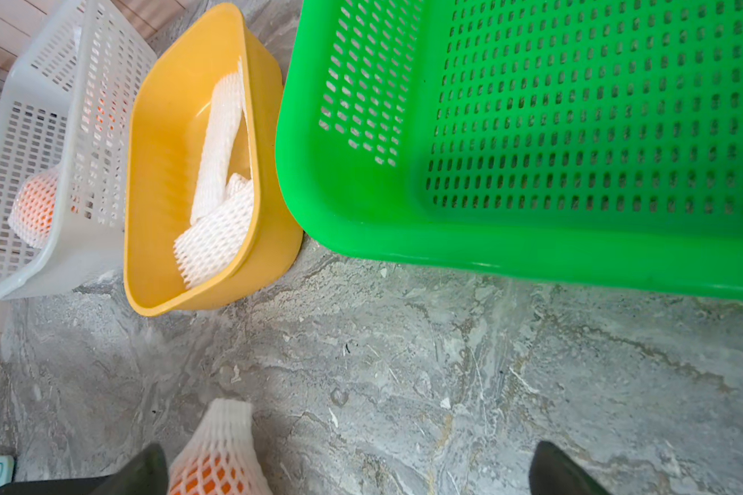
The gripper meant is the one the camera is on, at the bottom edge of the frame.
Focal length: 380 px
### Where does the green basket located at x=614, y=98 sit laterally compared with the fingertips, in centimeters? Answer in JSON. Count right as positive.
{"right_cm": 14.0}

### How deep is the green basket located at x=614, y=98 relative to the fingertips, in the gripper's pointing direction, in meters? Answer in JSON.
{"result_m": 0.155}

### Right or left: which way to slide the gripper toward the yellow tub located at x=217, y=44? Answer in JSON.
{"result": "left"}

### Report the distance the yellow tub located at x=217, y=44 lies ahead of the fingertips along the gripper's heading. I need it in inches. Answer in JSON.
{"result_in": 13.6}

